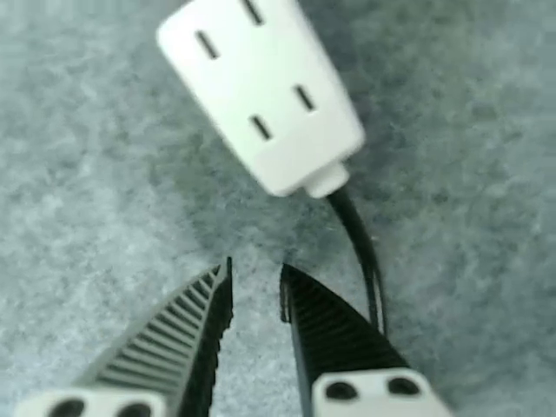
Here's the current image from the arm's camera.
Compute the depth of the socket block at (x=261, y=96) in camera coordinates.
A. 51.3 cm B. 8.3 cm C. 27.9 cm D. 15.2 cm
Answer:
B. 8.3 cm
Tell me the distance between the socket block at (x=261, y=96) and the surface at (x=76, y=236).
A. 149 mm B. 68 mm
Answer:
B. 68 mm
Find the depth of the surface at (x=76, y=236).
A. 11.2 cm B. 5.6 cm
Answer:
A. 11.2 cm
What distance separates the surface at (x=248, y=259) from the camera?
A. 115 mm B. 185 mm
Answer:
A. 115 mm
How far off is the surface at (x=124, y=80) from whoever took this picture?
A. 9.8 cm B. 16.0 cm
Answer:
A. 9.8 cm
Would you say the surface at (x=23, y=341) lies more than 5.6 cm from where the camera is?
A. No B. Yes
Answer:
B. Yes
